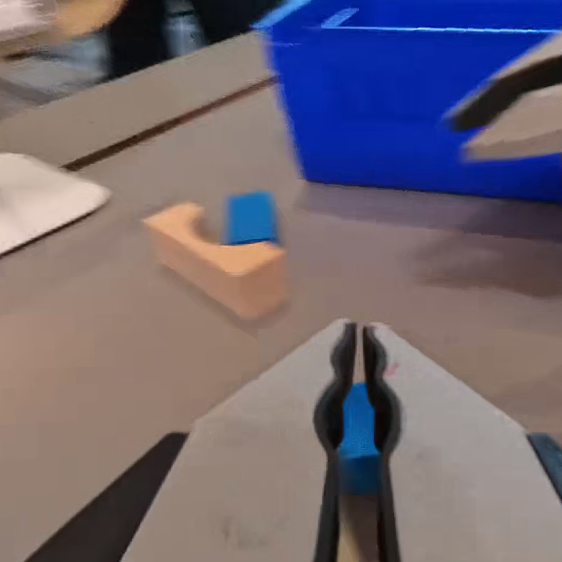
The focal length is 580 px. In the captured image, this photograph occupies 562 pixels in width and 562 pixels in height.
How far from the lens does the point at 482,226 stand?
35.8cm

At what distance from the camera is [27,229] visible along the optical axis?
426 millimetres

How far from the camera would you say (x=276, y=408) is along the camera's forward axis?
3.93 inches

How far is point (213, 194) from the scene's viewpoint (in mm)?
444

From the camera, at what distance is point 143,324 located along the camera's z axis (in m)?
0.32

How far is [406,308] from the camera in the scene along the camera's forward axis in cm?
30.1
